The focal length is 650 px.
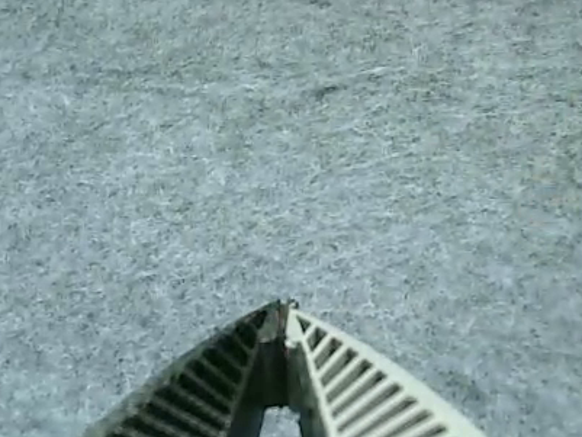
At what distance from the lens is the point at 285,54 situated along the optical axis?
8.36 inches

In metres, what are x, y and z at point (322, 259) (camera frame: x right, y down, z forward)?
(0.009, 0.011, 0.183)

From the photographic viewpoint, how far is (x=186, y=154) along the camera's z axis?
0.678 feet

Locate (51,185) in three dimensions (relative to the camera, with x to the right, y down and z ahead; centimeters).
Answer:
(-7.6, -1.1, 21.4)

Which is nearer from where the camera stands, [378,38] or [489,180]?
[489,180]

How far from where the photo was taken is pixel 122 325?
7.47 inches

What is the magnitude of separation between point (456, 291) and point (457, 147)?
4.2 cm

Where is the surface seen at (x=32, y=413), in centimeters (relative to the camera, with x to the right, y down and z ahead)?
(-7.1, 5.4, 18.6)

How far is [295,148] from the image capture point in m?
0.198

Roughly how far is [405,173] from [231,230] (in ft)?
0.175

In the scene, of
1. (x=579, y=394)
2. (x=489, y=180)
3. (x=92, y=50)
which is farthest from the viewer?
(x=92, y=50)

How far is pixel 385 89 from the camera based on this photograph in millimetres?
199

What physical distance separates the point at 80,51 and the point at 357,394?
17.9cm

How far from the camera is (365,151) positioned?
0.192 meters

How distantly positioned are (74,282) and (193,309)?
0.129 ft

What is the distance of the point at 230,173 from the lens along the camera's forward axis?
20.1 centimetres

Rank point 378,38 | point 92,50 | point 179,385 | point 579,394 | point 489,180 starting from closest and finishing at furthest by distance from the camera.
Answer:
point 179,385, point 579,394, point 489,180, point 378,38, point 92,50

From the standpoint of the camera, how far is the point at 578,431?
0.151 m

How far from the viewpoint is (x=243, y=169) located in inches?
7.87

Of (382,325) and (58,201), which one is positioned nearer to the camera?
(382,325)

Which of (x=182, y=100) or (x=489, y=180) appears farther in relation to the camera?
(x=182, y=100)

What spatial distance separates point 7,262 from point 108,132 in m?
0.051

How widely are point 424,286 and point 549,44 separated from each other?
3.26 inches
